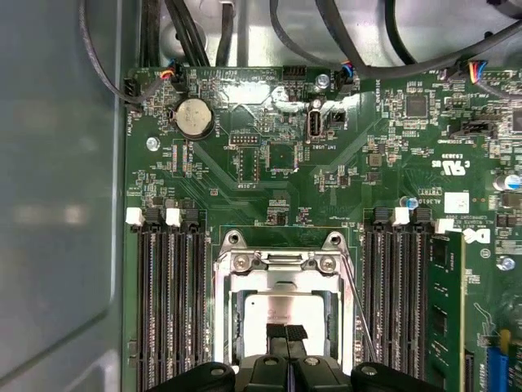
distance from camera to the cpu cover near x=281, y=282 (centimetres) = 17.2
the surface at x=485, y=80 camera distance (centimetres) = 17.6
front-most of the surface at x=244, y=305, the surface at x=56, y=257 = surface at x=56, y=257
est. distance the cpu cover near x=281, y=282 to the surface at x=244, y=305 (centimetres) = 2.3
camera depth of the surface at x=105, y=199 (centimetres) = 16.8
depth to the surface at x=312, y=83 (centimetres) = 18.0
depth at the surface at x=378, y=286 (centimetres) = 17.4
